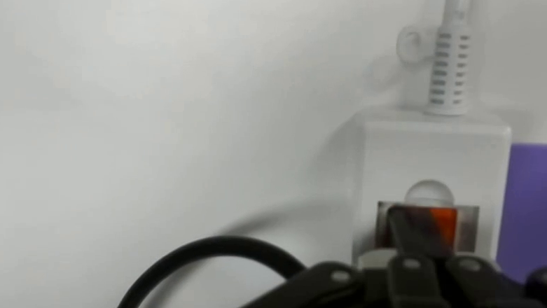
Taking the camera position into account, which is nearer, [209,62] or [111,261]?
[209,62]

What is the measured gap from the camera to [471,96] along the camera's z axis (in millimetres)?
188

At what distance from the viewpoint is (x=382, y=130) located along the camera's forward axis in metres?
0.158

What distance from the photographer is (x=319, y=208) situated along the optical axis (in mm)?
206

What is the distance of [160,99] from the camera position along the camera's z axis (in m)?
0.208

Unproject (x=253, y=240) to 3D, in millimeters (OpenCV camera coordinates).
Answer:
(-8, 35, 209)

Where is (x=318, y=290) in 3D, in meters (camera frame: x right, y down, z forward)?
(0.010, 0.030, 0.112)

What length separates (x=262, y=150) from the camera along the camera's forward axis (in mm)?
205

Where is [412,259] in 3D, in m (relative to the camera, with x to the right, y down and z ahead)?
(0.035, 0.026, 0.125)

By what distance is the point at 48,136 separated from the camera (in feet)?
0.717

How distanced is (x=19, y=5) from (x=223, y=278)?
0.133 meters

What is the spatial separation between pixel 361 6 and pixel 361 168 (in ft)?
0.210

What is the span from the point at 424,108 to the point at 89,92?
0.131 m

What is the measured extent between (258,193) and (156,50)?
0.221 feet

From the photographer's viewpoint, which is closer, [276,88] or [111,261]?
[276,88]

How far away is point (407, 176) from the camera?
0.160 metres

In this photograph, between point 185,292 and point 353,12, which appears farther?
point 185,292

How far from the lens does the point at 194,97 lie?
20.5cm

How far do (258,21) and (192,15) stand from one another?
0.081 ft

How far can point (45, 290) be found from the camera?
0.766 ft

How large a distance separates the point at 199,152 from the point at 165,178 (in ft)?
0.059
